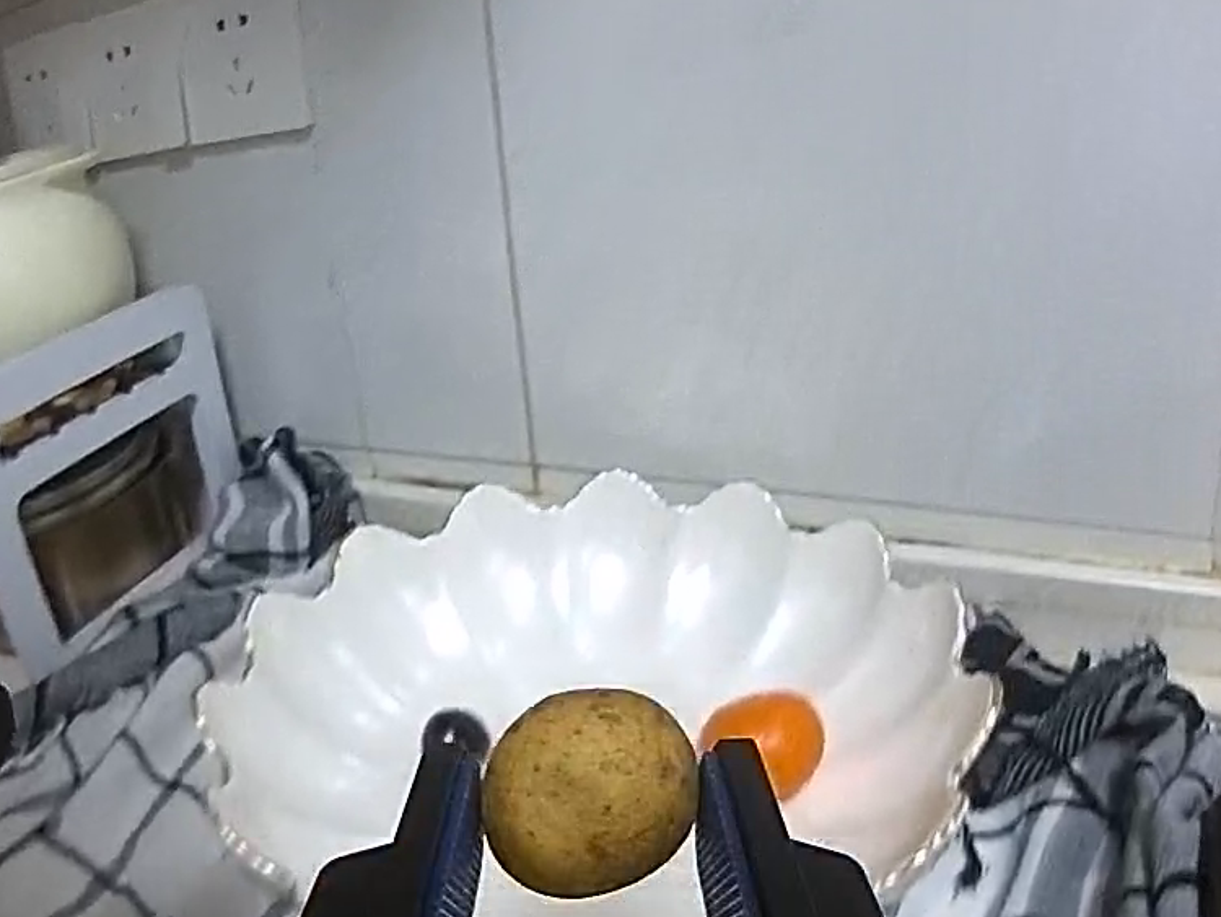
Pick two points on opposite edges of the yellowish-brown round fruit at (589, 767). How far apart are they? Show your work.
True size ≈ 2.6 cm
Edge pixels: (589, 689), (589, 895)
Size in pixels = 895 - 689 = 206 px
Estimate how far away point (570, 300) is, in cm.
47.4
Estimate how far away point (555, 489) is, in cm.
52.6
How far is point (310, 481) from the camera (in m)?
0.54
